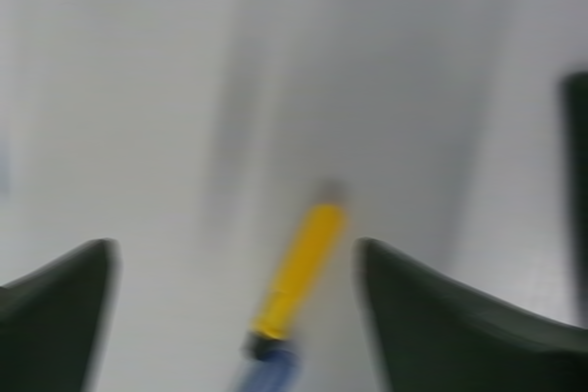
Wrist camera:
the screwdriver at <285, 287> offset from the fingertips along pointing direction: 3.6 centimeters.
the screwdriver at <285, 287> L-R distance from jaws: Right by 2.7 centimeters.
